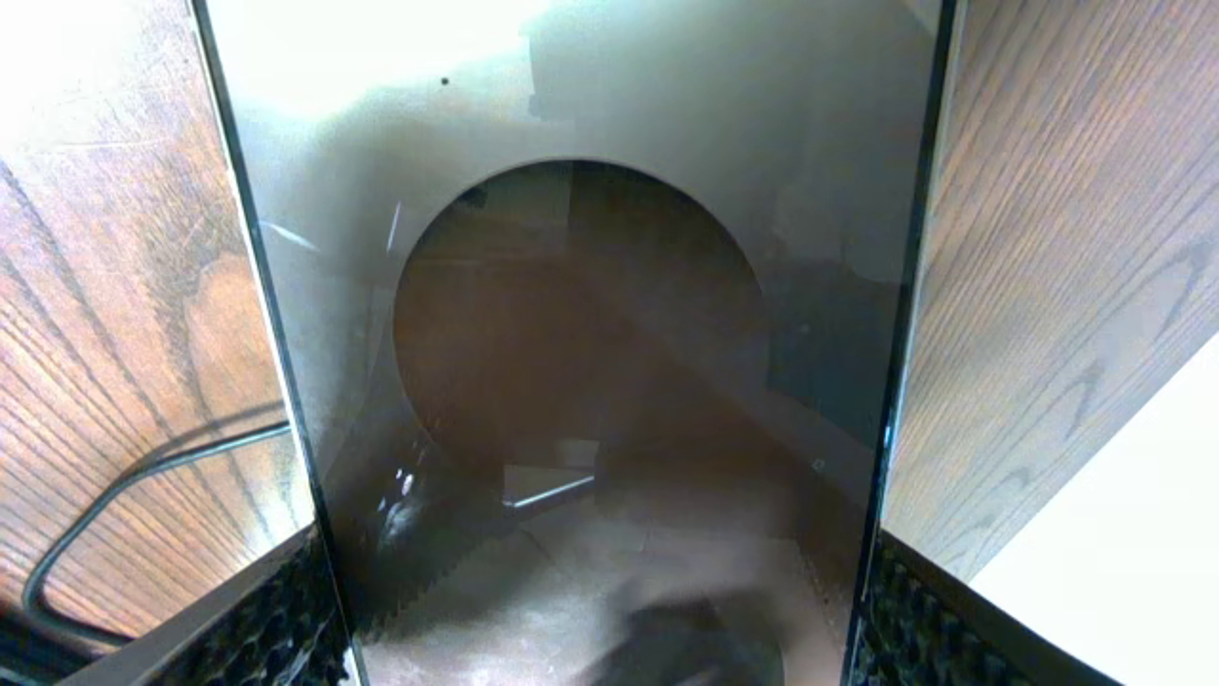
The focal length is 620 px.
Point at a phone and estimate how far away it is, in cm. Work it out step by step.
Position in the image: (581, 191)
Endpoints: (277, 342), (905, 342)
Size in pixels = 905 - 277 = 628 px
True size ≈ 7.9 cm
Depth = focal length × true size / size in pixels = 620 × 7.9 / 628 = 7.8 cm
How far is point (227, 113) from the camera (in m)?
0.069
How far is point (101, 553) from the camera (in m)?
0.279
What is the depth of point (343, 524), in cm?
8.6
